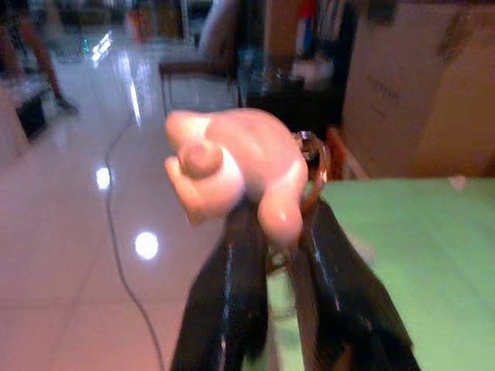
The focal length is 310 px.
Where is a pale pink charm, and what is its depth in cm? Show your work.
Pixel: (240, 152)
Endpoints: (170, 178), (306, 178)
Size in the image = 306 - 170 = 136 px
True size ≈ 4.1 cm
Depth = focal length · true size / size in the image = 310 · 4.1 / 136 = 9.3 cm
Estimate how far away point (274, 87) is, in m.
0.871
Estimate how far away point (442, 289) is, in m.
0.331
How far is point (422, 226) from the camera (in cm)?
41.5
